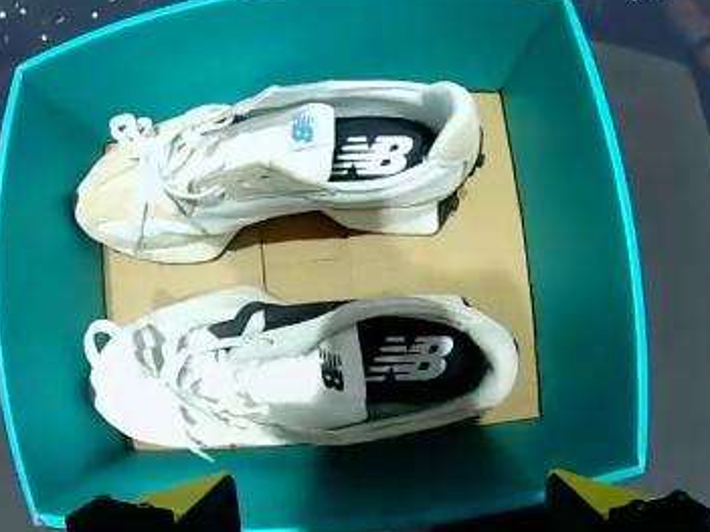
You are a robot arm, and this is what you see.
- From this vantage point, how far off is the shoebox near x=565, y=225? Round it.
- 26 centimeters
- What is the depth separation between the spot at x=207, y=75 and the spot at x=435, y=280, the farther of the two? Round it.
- 5 centimeters
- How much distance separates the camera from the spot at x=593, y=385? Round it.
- 23 centimeters
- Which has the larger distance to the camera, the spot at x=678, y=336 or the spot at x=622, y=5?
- the spot at x=622, y=5
